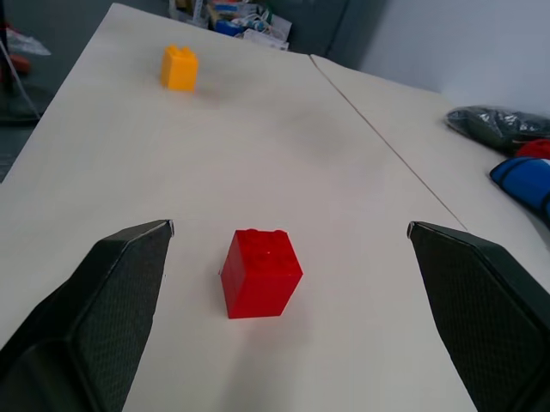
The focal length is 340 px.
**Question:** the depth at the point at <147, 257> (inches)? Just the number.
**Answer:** 3.2

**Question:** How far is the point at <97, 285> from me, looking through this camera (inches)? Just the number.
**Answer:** 2.4

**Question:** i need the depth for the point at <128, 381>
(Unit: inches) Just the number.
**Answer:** 2.7

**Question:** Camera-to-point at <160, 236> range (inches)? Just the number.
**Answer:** 3.6

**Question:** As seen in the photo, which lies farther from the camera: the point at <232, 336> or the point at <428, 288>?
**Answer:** point at <232, 336>

